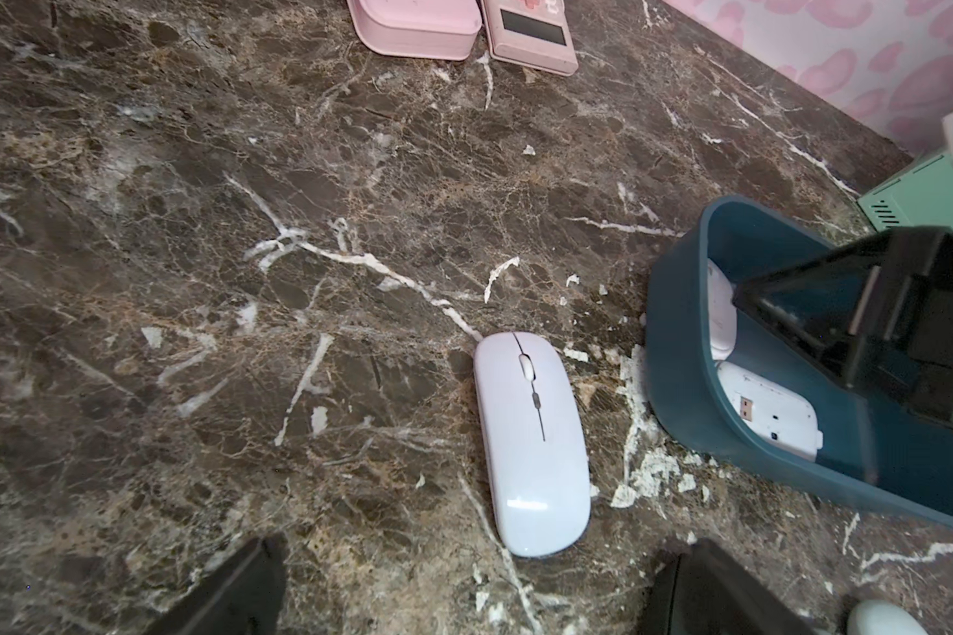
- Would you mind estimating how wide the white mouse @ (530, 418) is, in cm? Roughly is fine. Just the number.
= 5
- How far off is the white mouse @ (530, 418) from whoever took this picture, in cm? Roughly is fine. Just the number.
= 23
